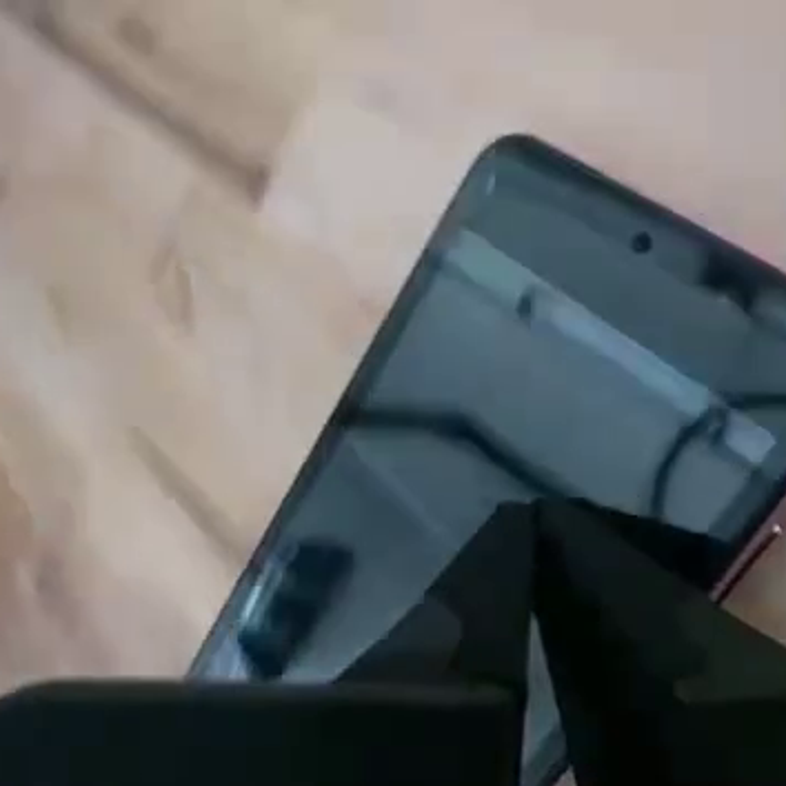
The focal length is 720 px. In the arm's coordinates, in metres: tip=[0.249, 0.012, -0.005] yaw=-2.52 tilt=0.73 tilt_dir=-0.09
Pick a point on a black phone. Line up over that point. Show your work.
Black phone: at (640, 380)
Where the gripper would land: (565, 521)
Error right in the image ≈ 0.016 m
Error up in the image ≈ 0.022 m
Image right, in the arm's axes = (cos(yaw), sin(yaw)) = (cos(-2.52), sin(-2.52)) = (-0.813, -0.582)
Image up, in the arm's axes = (-sin(yaw), cos(yaw)) = (0.582, -0.813)
Move = error right * image right + error up * image up = 0.016 * (-0.813, -0.582) + 0.022 * (0.582, -0.813) = (0.000, -0.027) m
Target = tip + move = (0.249, 0.012) + (0.000, -0.027) = (0.249, -0.015) m
Distance to move = sqrt(0.000^2 + (-0.027)^2) = 0.027 m
Already lined up (within 0.02 m)? 0.027 >= 0.02, so no
